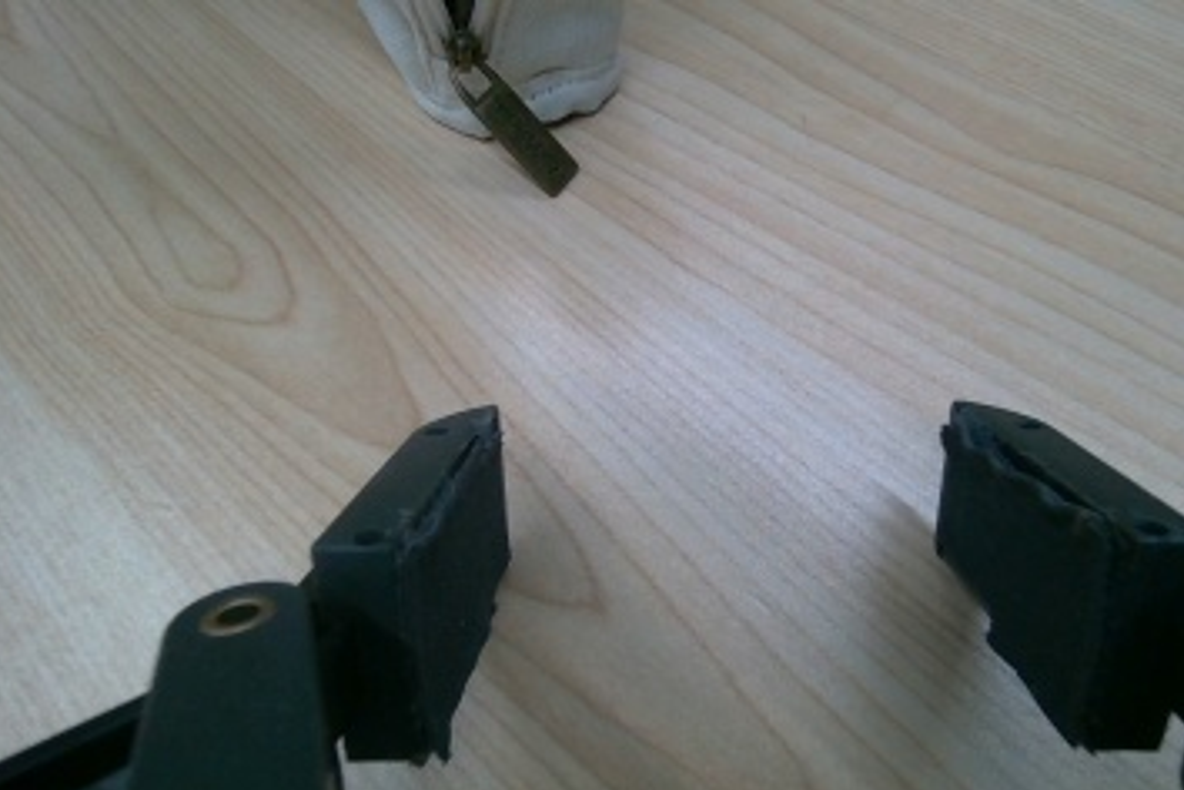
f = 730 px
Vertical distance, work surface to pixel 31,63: 0 centimeters.
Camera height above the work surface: 10 centimeters.
